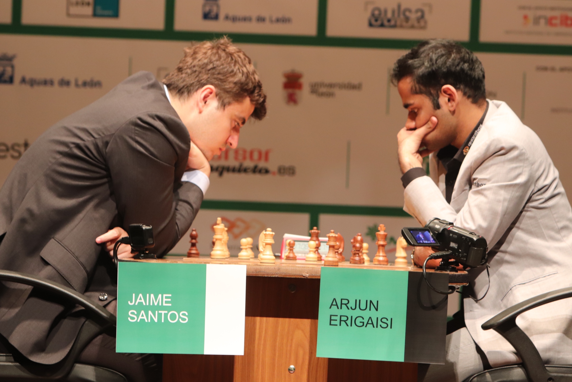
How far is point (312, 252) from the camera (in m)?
3.89
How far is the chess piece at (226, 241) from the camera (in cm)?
396.7
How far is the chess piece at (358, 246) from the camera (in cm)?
397.1
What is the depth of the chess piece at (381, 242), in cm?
398.5
